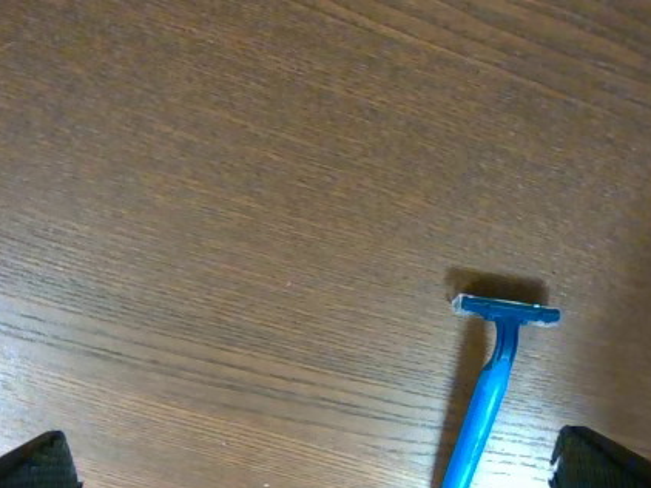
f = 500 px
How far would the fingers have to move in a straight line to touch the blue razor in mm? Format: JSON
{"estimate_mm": 135}

